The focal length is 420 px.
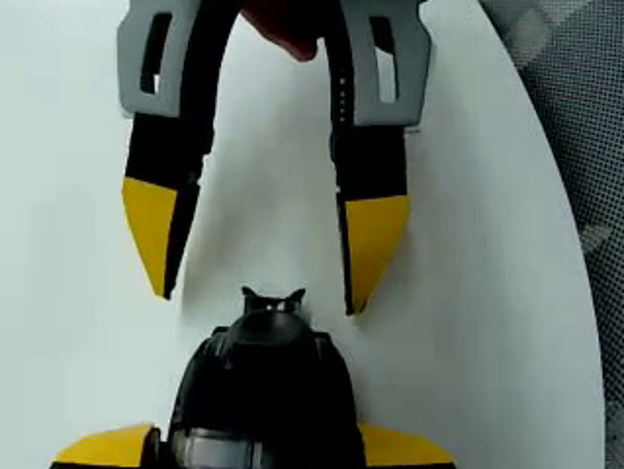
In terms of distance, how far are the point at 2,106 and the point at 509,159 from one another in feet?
1.134

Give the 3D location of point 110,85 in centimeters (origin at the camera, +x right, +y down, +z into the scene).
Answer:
(-13.0, -9.9, 23.6)

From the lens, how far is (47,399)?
0.496ft

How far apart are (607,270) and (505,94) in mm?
139

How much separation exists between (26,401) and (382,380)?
0.166 meters

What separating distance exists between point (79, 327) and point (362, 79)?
16.2cm

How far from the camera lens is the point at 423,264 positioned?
0.656 feet

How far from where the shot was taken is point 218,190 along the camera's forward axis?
0.207 metres

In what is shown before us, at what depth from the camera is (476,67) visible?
10.61 inches

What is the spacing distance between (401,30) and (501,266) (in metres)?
0.138

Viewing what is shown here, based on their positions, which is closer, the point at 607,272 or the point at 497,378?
the point at 497,378

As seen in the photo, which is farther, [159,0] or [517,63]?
[517,63]

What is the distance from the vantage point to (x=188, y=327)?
0.175m

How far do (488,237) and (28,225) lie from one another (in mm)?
250

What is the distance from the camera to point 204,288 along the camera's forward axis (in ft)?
0.604

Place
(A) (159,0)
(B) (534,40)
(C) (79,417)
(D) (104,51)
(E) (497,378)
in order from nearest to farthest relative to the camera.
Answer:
(A) (159,0), (C) (79,417), (E) (497,378), (D) (104,51), (B) (534,40)

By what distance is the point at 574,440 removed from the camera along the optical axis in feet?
0.547

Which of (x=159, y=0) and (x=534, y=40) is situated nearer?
(x=159, y=0)

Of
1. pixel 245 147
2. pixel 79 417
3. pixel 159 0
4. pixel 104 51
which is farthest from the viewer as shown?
pixel 104 51

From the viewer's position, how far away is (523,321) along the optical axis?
192mm

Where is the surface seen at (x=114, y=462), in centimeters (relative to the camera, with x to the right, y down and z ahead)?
(-4.5, 5.4, 7.9)

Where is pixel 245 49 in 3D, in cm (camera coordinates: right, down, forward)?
(-4.2, -12.4, 25.6)

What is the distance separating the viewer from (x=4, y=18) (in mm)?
279
